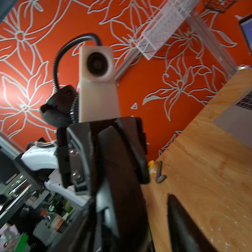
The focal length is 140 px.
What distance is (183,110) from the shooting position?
2.412 feet

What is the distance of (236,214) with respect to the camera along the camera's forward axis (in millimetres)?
283

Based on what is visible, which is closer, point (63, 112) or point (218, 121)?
point (63, 112)

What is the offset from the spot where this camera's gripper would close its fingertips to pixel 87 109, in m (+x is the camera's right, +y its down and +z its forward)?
(-0.049, -0.066, 0.068)

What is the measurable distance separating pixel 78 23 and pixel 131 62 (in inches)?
11.22

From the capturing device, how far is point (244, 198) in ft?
0.946

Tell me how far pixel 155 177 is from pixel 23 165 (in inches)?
18.84

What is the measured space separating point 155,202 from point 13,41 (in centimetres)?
86.0

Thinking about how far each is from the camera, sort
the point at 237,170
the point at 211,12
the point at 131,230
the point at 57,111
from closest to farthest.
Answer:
the point at 131,230 < the point at 57,111 < the point at 237,170 < the point at 211,12

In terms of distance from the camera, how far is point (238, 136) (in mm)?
399

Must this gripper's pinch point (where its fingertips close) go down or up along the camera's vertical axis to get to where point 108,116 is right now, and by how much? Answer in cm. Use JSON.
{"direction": "up", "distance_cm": 6.0}

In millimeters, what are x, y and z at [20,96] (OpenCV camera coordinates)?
(-486, -130, 677)

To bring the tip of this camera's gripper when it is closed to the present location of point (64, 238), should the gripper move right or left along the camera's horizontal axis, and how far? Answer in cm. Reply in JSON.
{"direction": "left", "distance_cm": 3.2}

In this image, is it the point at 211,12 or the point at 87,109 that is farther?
the point at 211,12

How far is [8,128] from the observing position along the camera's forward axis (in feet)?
2.293

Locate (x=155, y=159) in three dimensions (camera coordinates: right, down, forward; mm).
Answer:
(164, 171, 773)

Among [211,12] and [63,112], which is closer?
[63,112]

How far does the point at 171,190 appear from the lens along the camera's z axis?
48.0 cm

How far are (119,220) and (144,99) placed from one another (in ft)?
2.199

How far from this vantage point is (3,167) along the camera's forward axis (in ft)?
2.647

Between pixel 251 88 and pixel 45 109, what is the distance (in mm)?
642

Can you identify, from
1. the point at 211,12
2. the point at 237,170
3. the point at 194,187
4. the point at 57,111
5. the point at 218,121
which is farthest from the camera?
the point at 211,12

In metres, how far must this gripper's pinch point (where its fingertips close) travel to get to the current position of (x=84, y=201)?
0.422

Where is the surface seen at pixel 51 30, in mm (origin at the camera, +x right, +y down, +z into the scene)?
(-331, -397, 641)

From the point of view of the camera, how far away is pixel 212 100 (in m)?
0.663

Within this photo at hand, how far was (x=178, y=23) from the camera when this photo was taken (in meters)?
0.621

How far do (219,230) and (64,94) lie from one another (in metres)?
0.391
